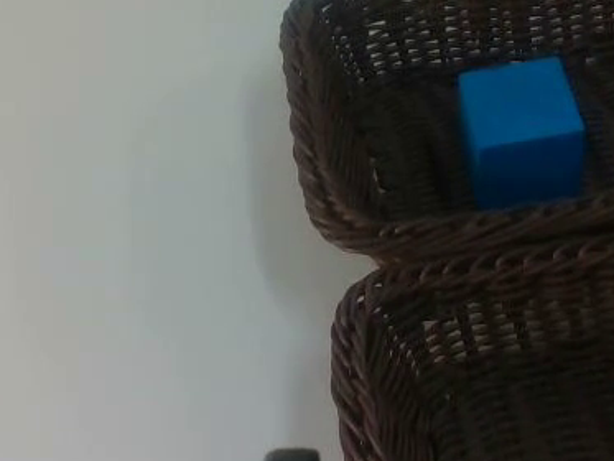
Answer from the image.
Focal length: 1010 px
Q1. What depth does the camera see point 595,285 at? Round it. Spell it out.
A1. Forty-two centimetres

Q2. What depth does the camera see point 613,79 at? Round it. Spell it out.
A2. Fifty-five centimetres

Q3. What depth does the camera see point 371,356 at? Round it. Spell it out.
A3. Forty centimetres

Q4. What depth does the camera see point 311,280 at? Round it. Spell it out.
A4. Forty-nine centimetres

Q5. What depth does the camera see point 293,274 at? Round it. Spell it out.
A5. Fifty centimetres

